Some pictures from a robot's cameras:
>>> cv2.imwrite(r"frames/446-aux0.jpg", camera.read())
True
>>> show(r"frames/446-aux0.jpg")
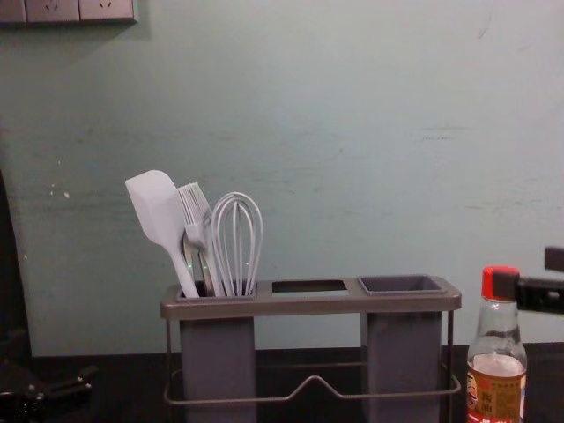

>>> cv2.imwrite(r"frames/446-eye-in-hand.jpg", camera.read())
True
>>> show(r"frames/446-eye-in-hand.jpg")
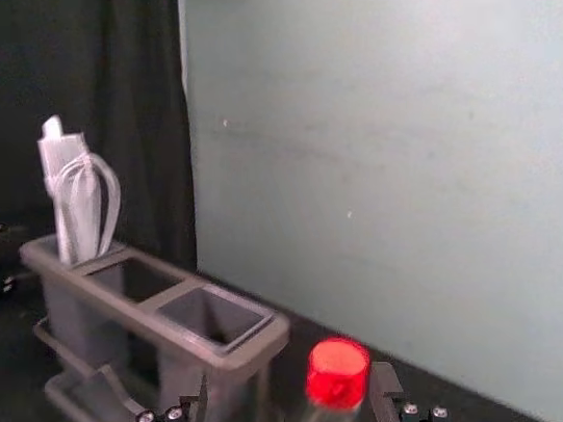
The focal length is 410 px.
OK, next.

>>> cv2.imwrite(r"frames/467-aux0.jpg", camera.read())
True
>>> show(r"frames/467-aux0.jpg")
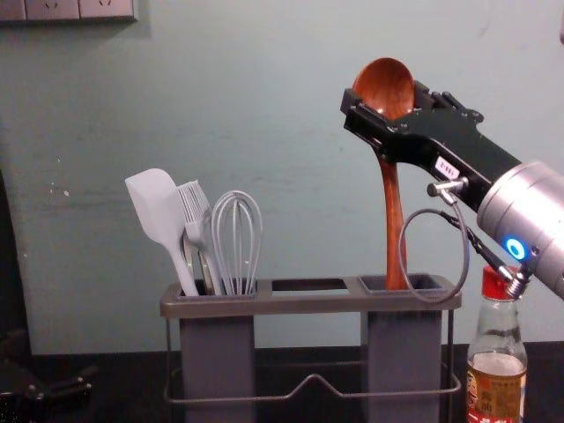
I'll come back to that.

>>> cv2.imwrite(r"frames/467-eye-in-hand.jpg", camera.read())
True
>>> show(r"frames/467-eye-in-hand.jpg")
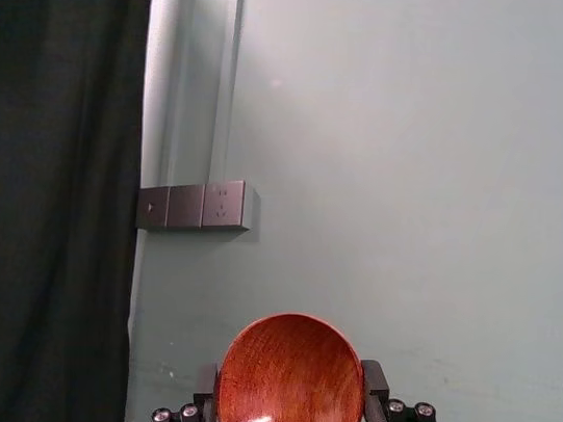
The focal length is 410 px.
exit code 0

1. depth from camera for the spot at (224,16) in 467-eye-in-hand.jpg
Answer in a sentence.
The camera sees the spot at (224,16) in 467-eye-in-hand.jpg at a depth of 0.905 m.
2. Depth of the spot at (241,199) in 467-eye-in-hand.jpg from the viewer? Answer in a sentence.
By my estimate, the spot at (241,199) in 467-eye-in-hand.jpg is 0.756 m from the camera.
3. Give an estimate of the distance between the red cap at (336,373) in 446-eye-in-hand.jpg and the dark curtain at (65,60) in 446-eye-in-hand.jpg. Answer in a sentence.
As the crow flies, the red cap at (336,373) in 446-eye-in-hand.jpg to the dark curtain at (65,60) in 446-eye-in-hand.jpg is 0.838 m.
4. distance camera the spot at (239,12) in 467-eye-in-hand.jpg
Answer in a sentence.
In camera coordinates, the spot at (239,12) in 467-eye-in-hand.jpg has a depth of 0.891 m.
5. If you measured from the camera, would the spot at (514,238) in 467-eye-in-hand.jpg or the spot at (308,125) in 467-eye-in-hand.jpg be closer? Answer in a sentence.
Weighing the spot at (514,238) in 467-eye-in-hand.jpg against the spot at (308,125) in 467-eye-in-hand.jpg for camera distance, the nearer is the spot at (514,238) in 467-eye-in-hand.jpg.
